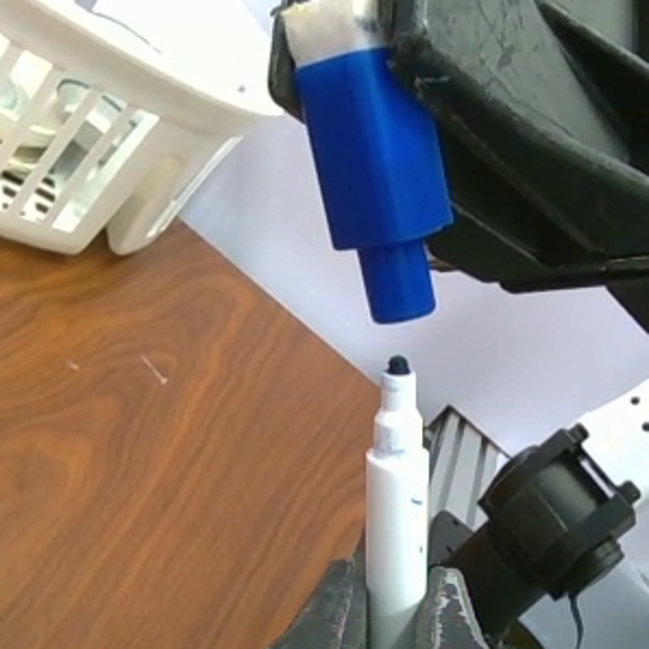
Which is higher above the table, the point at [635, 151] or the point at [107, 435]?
point at [635, 151]
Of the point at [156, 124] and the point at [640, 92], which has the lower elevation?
point at [156, 124]
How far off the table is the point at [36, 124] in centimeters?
8.9
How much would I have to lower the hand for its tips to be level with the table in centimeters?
21.8
